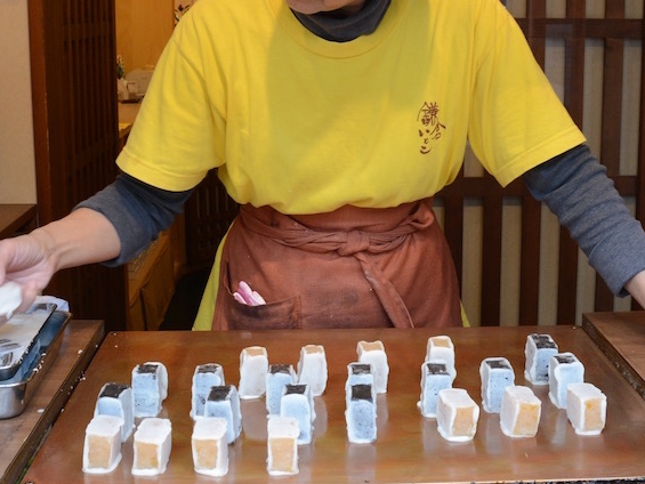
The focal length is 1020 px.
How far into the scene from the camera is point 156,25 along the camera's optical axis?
18.4ft

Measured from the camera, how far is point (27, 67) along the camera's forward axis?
267cm

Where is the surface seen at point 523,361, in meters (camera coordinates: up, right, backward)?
(-0.16, 0.26, -1.35)

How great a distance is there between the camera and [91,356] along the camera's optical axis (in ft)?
4.56

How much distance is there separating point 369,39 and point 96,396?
0.69 meters

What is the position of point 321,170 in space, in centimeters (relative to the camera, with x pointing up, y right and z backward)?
(11, 0, -159)

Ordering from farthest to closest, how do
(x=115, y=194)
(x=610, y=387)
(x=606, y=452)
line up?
(x=115, y=194)
(x=610, y=387)
(x=606, y=452)

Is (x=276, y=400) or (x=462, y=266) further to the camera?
(x=462, y=266)

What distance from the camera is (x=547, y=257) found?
115 inches

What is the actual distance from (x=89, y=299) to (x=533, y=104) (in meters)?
2.12

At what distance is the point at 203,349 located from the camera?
1403 millimetres

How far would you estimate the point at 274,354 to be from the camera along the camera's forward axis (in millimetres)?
1378

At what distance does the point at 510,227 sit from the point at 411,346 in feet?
5.05

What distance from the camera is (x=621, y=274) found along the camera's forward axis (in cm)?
146

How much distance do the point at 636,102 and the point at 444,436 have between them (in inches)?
75.7

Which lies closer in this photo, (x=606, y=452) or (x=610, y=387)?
(x=606, y=452)

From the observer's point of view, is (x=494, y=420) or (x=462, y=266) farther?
(x=462, y=266)

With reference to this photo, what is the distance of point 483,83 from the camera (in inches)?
64.2

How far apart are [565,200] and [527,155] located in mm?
90

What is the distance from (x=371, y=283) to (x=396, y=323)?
0.26ft

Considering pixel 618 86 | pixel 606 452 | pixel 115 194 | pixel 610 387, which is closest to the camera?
pixel 606 452

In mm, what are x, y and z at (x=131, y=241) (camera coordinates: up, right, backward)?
(2, -285, -1534)

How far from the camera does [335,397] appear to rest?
1224 mm
